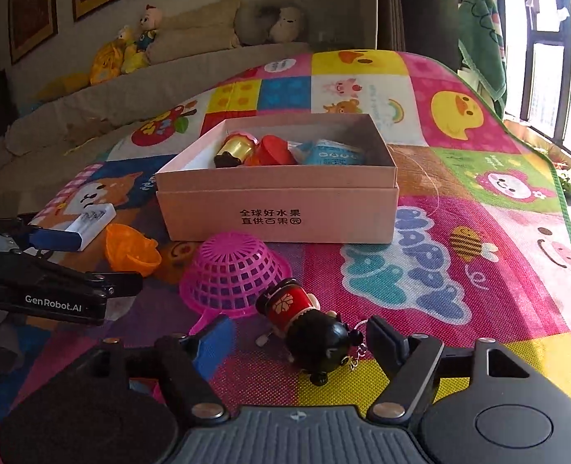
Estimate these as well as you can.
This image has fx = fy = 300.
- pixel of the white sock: no white sock in view
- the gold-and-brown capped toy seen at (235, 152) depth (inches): 14.3
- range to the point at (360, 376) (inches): 5.9
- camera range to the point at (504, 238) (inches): 9.5
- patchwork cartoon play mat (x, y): (480, 257)
